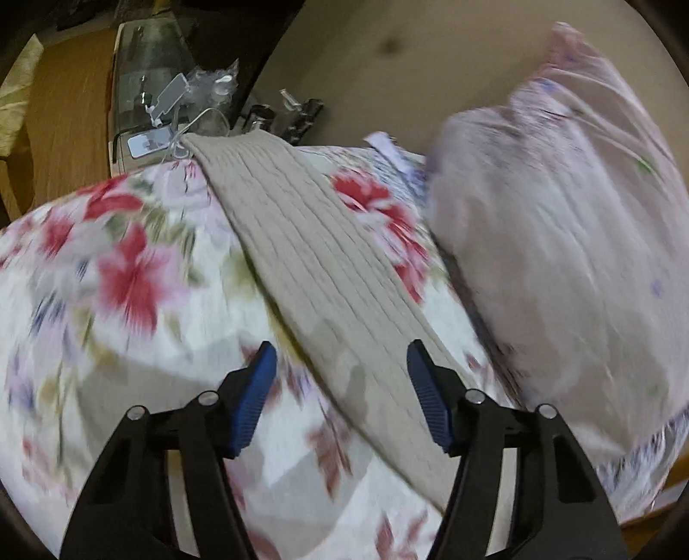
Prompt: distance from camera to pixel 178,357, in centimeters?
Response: 13.0 centimeters

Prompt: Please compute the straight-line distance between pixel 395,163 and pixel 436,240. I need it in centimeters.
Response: 12.7 centimeters

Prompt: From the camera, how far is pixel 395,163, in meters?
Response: 0.381 meters

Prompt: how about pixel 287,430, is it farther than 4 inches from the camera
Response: Yes

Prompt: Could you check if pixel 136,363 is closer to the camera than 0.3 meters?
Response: Yes

